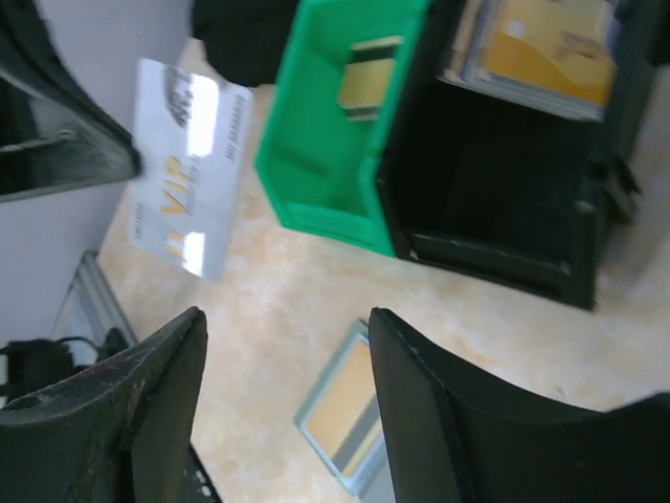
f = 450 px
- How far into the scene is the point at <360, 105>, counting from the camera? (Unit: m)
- 0.367 metres.
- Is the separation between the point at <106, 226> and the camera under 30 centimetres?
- Nope.
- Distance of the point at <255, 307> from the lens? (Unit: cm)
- 43.9 centimetres.
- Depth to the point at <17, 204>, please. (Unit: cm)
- 65.9 centimetres.
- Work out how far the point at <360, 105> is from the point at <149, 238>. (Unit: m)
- 0.224 metres.
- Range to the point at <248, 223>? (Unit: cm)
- 47.5 centimetres.
